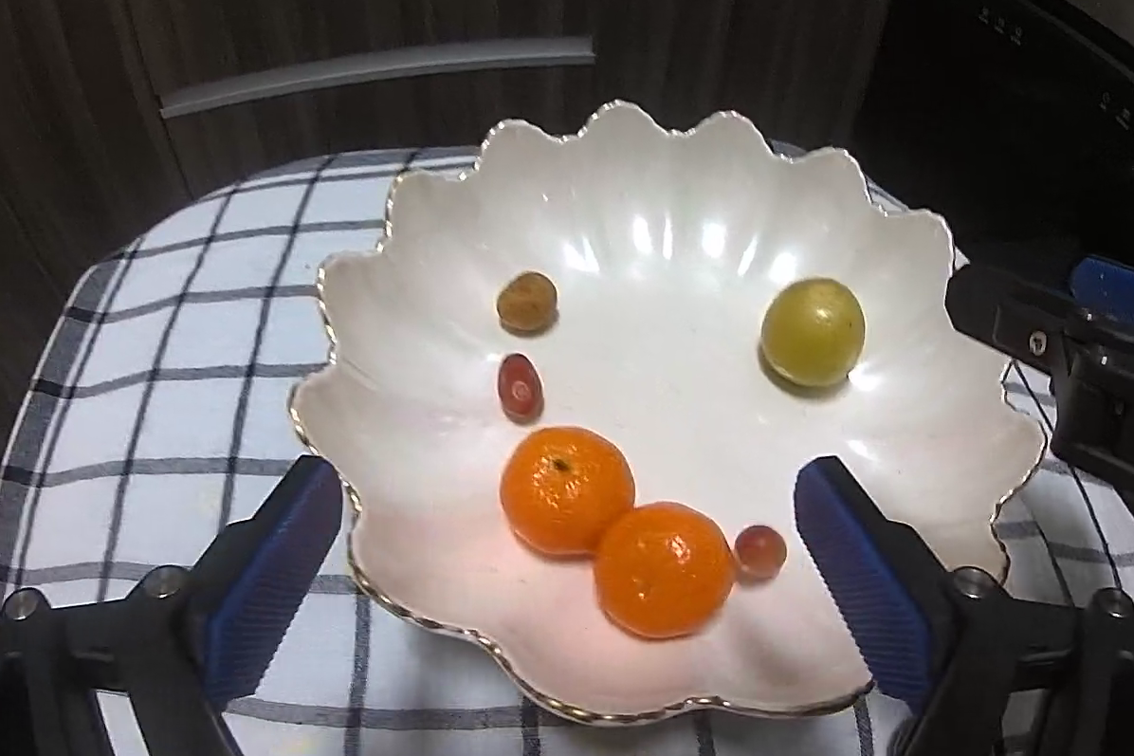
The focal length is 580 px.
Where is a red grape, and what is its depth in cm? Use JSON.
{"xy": [521, 386], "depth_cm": 23.4}
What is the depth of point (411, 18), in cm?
62.1
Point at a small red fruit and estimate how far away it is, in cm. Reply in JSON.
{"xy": [759, 550], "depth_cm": 18.2}
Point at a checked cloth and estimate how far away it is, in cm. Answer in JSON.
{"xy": [195, 338], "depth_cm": 26.6}
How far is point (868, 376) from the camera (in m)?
0.25
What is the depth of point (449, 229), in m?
0.27
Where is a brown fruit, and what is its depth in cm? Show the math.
Location: (526, 302)
Edge pixels: (527, 271), (527, 337)
Apparent size = 337 − 271 = 66 px
Actual size ≈ 3.0 cm
Distance from the camera = focal length × actual size / apparent size = 580 × 3.0 / 66 = 26.4 cm
